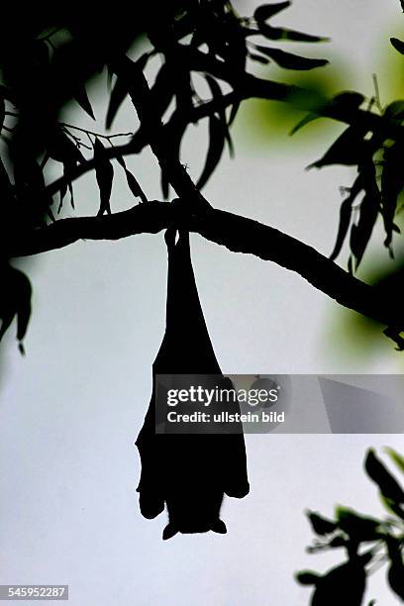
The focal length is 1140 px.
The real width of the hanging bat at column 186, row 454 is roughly 3.5 in.
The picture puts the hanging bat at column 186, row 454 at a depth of 42.9 in.
